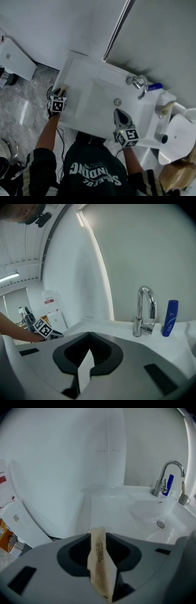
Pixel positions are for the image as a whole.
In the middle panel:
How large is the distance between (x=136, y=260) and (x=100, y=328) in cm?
56.0

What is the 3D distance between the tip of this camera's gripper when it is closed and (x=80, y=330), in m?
0.412

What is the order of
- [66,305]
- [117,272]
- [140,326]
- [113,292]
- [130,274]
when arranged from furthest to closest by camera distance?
[66,305] > [113,292] > [117,272] > [130,274] > [140,326]

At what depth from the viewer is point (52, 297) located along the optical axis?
913 millimetres

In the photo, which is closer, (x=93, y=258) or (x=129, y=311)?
(x=93, y=258)

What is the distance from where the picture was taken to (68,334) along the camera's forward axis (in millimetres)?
407

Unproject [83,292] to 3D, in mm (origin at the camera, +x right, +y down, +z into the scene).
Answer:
(-130, -87, 514)

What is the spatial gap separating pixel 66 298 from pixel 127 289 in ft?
2.440

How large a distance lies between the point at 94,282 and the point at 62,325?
118.7cm

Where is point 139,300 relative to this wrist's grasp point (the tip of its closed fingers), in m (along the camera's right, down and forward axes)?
(0.194, -0.063, 0.118)

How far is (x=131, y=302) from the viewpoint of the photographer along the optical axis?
43.6 centimetres

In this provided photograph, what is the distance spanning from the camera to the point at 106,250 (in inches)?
16.57

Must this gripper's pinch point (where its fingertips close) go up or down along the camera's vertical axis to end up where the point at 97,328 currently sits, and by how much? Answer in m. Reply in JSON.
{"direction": "down", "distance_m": 0.151}

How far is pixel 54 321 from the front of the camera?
0.946 metres

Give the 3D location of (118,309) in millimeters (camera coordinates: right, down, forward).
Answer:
(184, 71, 518)

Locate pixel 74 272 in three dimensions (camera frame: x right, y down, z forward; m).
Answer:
(-0.229, -0.300, 0.513)

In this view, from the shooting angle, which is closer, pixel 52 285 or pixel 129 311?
pixel 129 311

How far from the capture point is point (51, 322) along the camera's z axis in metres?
0.908

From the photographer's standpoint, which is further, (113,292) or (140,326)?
(113,292)

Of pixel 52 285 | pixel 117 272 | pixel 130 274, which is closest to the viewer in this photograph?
pixel 130 274

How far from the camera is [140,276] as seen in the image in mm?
352

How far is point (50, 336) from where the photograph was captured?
0.240 m

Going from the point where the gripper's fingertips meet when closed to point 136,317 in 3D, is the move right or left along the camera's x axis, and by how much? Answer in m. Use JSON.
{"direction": "right", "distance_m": 0.213}

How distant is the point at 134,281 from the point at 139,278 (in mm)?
40

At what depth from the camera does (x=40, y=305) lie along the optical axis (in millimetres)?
2249

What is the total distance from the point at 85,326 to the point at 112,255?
66.5 centimetres

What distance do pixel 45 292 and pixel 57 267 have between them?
0.524 m
